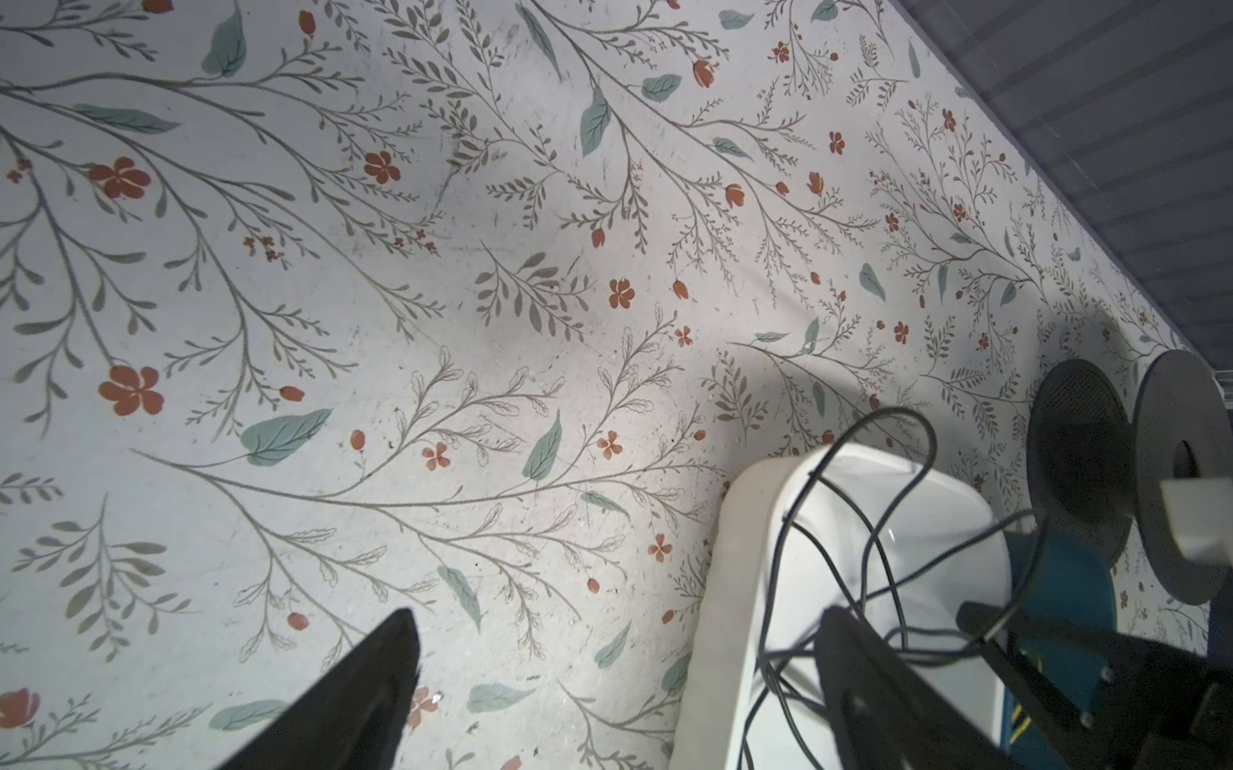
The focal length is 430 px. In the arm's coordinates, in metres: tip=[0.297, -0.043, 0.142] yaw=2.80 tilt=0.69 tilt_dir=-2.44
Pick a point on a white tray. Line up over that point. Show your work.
White tray: pixel (944, 511)
Going straight down, the gripper lands at: (511, 525)
Offset right in the image ≈ 0.252 m
Offset up in the image ≈ -0.003 m
Image right, in the arm's axes = (cos(yaw), sin(yaw)) = (cos(2.80), sin(2.80)) = (-0.942, 0.335)
Image up, in the arm's axes = (-sin(yaw), cos(yaw)) = (-0.335, -0.942)
Move = offset right × image right + offset up × image up = 0.252 × (-0.942, 0.335) + (-0.003) × (-0.335, -0.942) = (-0.236, 0.087) m
Goal = tip + move = (0.297, -0.043) + (-0.236, 0.087) = (0.061, 0.044) m
Distance to move = √((-0.236)² + 0.087²) = 0.252 m
Lined up before the move (within 0.02 m)? 0.252 ≥ 0.02, so no
